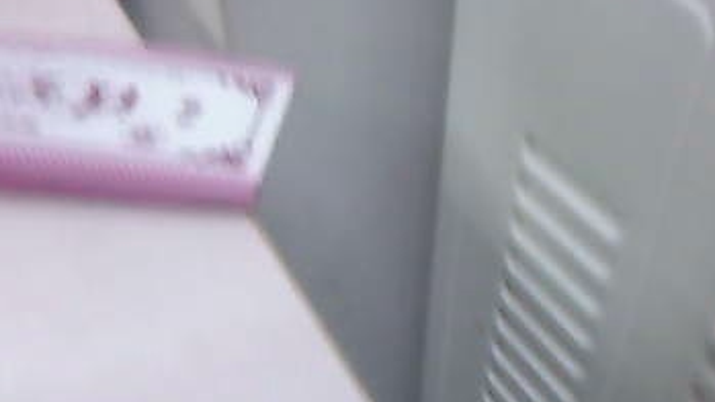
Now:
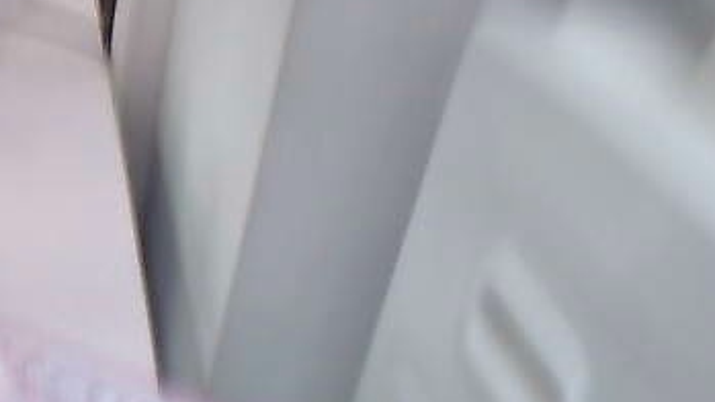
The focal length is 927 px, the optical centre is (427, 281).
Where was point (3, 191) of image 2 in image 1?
out of view
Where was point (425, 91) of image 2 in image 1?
out of view
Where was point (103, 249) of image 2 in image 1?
out of view
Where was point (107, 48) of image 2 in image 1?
out of view
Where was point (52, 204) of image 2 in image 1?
out of view
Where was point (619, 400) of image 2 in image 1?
out of view
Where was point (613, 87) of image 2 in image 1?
out of view
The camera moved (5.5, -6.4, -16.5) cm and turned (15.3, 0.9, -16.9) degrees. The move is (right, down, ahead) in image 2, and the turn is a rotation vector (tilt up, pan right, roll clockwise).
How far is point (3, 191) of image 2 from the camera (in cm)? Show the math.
In image 1: out of view, so can't triangulate
Depth ≈ 55.0 cm
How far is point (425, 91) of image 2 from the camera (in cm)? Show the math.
In image 1: out of view, so can't triangulate
Depth ≈ 43.1 cm
